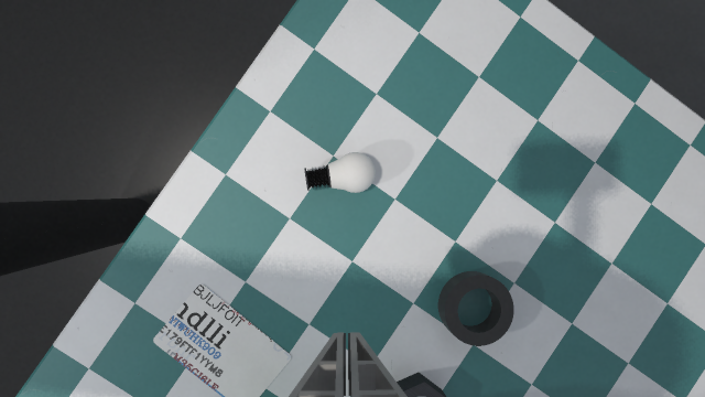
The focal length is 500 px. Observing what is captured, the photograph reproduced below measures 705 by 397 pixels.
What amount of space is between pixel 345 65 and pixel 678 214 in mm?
284

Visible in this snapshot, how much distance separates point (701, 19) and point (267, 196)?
55.9 cm

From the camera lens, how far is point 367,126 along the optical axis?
374 millimetres

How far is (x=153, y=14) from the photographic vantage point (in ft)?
3.630

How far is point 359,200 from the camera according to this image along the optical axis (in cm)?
37.4

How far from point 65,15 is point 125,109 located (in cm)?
23.5

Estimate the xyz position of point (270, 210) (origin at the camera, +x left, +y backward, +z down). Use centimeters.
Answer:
(6.0, -36.9, 0.8)

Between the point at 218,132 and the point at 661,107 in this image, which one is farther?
the point at 661,107

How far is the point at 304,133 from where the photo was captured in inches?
14.57

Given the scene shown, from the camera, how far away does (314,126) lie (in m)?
0.371

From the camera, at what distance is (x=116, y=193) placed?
1.104 m

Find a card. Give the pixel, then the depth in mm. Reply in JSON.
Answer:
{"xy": [221, 346], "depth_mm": 366}

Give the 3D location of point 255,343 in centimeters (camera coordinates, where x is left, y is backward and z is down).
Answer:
(7.1, -36.8, 10.6)

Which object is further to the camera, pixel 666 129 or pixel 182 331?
pixel 666 129

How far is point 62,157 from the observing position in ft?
3.588

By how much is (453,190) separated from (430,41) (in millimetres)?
113

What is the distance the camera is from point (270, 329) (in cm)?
37.0

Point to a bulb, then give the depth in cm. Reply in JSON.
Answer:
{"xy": [344, 173], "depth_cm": 34.7}
